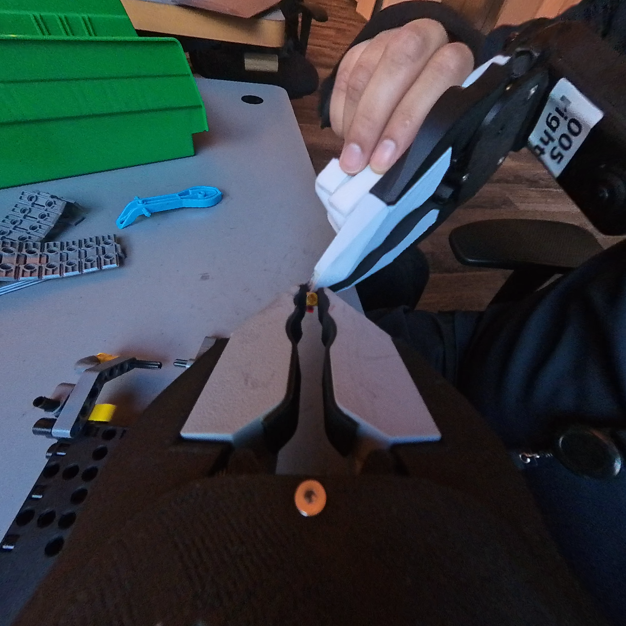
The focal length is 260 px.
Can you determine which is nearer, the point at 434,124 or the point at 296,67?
the point at 434,124

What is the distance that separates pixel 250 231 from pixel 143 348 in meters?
0.140

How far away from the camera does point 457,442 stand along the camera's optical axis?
63mm

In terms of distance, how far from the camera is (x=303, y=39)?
1278mm

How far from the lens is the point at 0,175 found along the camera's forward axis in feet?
0.765

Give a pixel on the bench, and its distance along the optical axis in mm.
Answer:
(216, 271), 222 mm

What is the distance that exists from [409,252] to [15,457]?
0.665 metres

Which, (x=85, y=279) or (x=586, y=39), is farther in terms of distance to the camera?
(x=85, y=279)

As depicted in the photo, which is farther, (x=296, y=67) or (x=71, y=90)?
(x=296, y=67)

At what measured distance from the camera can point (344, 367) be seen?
8.3 centimetres

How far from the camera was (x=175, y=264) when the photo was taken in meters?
0.220

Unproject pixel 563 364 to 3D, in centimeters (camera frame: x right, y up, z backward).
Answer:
(18.3, -3.8, -19.3)

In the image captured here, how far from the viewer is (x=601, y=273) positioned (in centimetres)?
20.7

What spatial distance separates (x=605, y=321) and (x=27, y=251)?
41.2 centimetres

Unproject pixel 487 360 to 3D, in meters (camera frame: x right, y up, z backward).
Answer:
(0.169, -0.046, -0.256)

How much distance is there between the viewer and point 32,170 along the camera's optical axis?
0.243 meters

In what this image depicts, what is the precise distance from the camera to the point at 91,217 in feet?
0.779

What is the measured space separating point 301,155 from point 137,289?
0.882 ft
